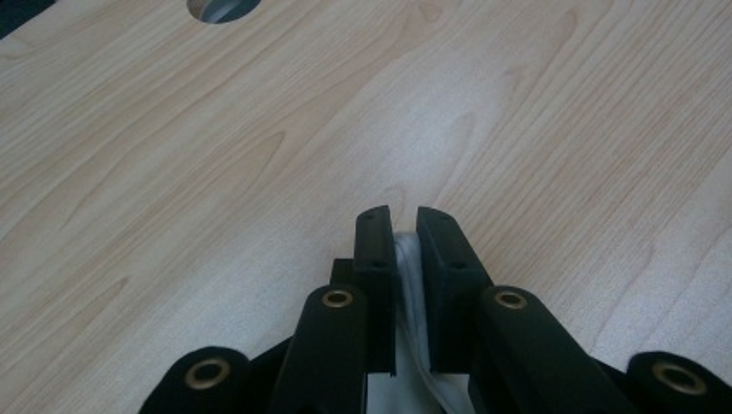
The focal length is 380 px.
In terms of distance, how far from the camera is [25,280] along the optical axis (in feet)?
0.568

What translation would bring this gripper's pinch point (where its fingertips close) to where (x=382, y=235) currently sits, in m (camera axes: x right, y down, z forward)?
(-0.006, -0.001, -0.022)

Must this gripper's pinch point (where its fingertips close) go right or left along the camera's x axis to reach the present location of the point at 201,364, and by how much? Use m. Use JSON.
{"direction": "left", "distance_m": 0.035}

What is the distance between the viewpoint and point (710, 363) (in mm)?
134

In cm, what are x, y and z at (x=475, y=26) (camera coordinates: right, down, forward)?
(5.8, -9.6, 19.8)

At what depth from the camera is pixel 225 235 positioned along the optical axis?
6.71 inches

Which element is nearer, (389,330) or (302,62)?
(389,330)

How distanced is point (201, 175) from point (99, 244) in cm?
5.7

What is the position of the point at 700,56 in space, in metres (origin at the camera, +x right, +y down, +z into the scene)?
(0.160, -0.073, 0.178)

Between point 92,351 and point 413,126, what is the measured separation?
0.173m

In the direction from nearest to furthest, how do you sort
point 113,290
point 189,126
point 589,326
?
point 589,326, point 113,290, point 189,126

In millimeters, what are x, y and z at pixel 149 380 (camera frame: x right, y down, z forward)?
(-88, 71, 152)

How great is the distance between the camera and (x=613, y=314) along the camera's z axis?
0.142 metres

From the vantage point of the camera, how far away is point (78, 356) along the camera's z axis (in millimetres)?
158

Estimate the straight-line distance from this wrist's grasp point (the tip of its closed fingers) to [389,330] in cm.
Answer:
4.1

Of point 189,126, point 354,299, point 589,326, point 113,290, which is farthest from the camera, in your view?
point 189,126

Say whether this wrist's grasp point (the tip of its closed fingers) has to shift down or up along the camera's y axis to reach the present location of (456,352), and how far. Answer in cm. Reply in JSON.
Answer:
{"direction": "down", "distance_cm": 2.3}

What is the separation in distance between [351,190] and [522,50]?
0.114 meters

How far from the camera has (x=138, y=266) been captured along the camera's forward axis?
170 mm

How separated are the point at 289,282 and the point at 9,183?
162 mm

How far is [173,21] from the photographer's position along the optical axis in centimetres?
22.3

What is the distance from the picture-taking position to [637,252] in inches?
5.90

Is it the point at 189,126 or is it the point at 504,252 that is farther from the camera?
the point at 189,126

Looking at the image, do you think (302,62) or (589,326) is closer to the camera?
(589,326)

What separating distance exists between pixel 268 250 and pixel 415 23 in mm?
143

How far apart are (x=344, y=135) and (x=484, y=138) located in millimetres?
66

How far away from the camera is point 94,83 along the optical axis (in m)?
0.211
